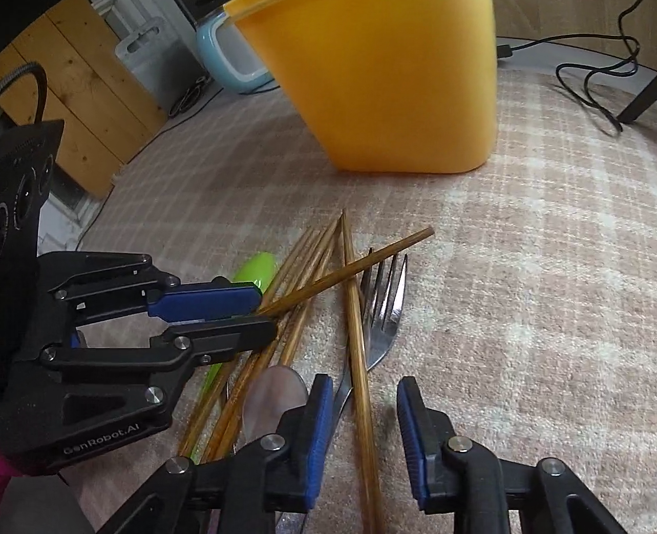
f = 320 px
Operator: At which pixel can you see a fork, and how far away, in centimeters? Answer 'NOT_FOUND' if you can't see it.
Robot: column 383, row 303, 15.3 cm
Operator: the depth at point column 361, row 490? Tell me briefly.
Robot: 11.3 cm from the camera.
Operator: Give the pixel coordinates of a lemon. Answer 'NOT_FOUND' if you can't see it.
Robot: NOT_FOUND
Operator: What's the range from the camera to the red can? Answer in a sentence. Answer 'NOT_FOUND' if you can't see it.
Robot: NOT_FOUND
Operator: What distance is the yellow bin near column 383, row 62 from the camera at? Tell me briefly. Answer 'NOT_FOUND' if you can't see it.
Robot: Estimated at 12.6 cm.
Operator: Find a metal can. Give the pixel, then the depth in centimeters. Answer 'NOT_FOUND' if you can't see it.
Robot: NOT_FOUND
